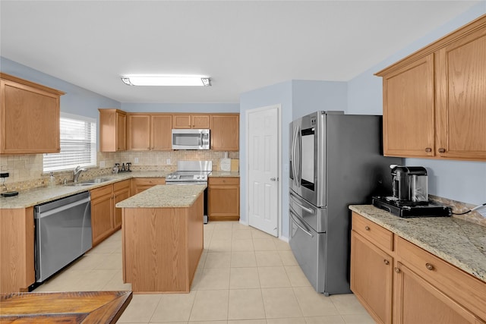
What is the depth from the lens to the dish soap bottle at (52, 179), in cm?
309.8
